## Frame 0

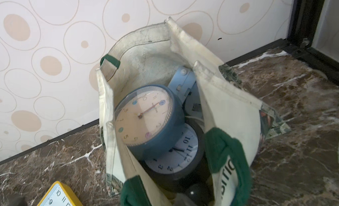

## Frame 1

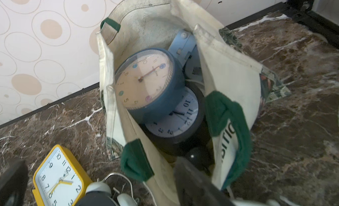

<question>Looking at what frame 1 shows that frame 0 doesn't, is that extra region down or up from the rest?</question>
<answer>Down</answer>
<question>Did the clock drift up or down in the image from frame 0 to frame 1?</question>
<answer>Up</answer>
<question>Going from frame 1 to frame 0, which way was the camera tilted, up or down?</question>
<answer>Up</answer>
